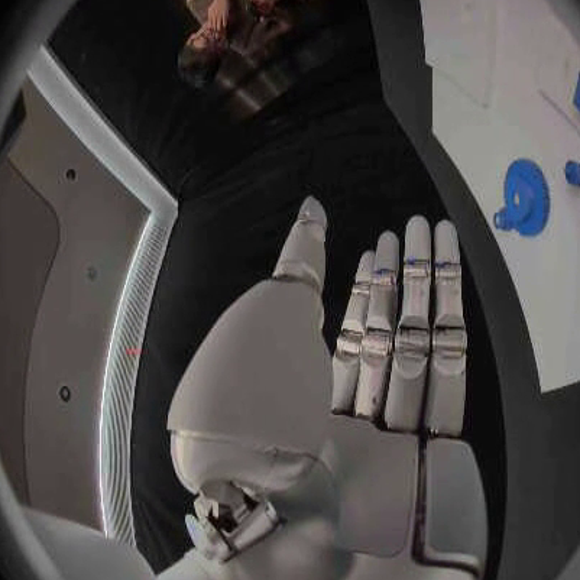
[request] What's the camera's distance to the point at (155, 237) in centimetres? Number only.
[reply] 151.1
[request] What distance separates the point at (155, 378) from the camera in centimetres? Number only.
[reply] 112.7
[request] How much more depth does the point at (378, 125) have than the point at (337, 284) in centimetres? Number only.
[reply] 13.5
[request] what depth is the point at (177, 224) at
Give it in centimetres. Number only.
[reply] 158.9
